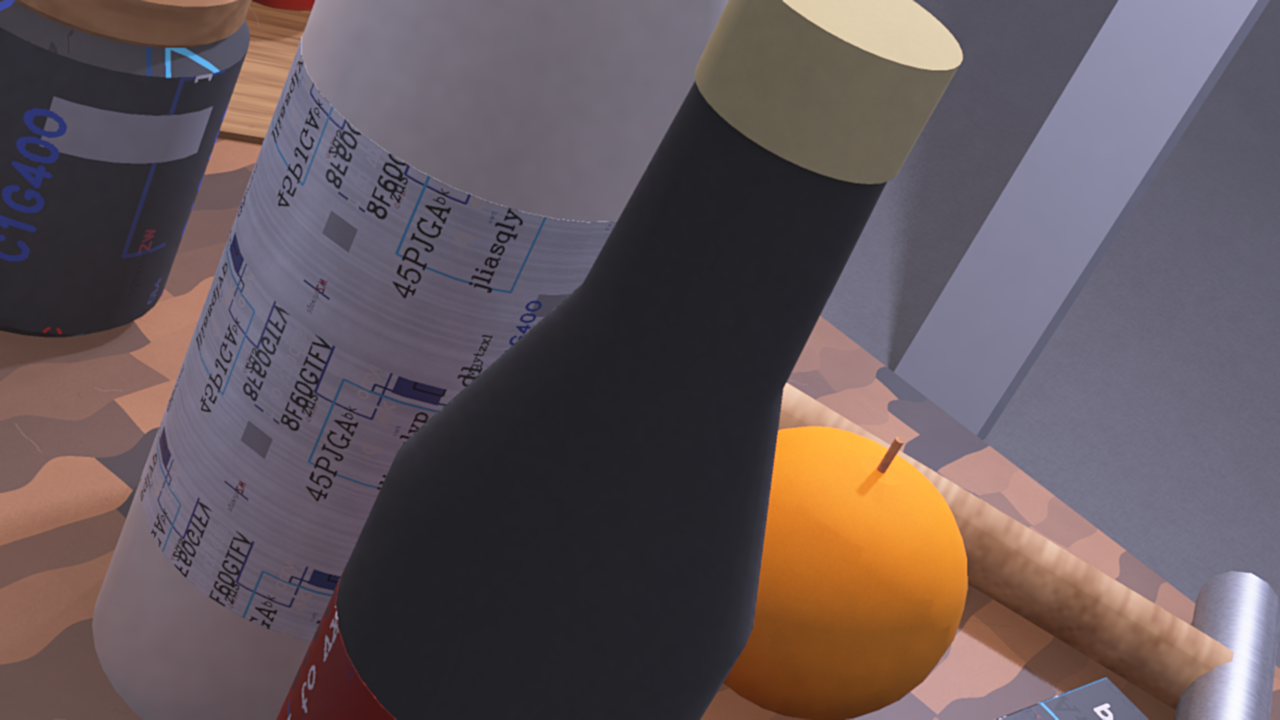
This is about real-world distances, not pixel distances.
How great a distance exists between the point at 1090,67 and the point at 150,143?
59.63 inches

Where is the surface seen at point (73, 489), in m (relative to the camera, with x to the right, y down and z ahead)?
(-0.137, 0.031, 0.456)

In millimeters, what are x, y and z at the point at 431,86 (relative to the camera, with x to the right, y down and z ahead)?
(-36, -47, 325)

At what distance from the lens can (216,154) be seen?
612 millimetres

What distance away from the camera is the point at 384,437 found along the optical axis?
36.0 centimetres

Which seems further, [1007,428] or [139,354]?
[1007,428]

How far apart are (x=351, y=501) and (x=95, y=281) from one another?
6.04 inches

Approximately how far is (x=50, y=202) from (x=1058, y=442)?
1.774 metres

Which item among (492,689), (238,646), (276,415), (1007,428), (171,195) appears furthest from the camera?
(1007,428)

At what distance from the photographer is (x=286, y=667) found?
39.1 cm

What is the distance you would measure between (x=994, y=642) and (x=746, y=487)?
12.98 inches

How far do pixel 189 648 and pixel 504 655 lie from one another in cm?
15.5

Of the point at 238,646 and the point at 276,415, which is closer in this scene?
the point at 276,415

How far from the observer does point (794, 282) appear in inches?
9.62

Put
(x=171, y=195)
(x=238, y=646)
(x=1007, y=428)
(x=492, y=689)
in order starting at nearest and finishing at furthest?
1. (x=492, y=689)
2. (x=238, y=646)
3. (x=171, y=195)
4. (x=1007, y=428)

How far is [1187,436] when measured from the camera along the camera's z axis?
2.283 meters

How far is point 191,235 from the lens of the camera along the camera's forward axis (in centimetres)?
56.7

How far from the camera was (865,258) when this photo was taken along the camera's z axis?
2310mm

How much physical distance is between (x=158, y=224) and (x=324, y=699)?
0.238 m

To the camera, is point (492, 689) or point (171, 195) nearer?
point (492, 689)

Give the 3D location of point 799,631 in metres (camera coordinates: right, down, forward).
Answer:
(0.039, 0.066, 0.458)

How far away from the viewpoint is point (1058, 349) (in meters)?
2.331

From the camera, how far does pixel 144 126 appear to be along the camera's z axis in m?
0.463
